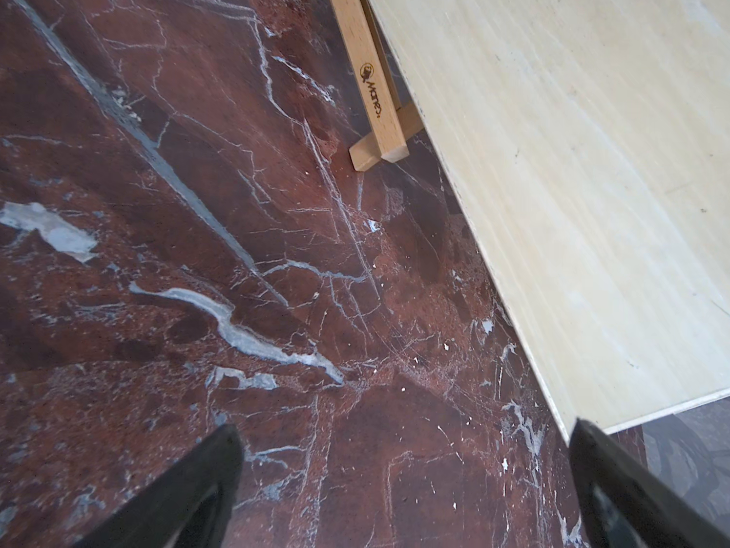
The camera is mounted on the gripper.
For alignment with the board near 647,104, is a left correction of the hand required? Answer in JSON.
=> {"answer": false}
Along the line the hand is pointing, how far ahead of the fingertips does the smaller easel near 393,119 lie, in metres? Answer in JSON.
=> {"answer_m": 0.189}
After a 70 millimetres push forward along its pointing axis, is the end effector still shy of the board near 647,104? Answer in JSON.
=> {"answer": true}
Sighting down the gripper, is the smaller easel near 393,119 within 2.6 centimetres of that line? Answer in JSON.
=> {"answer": false}
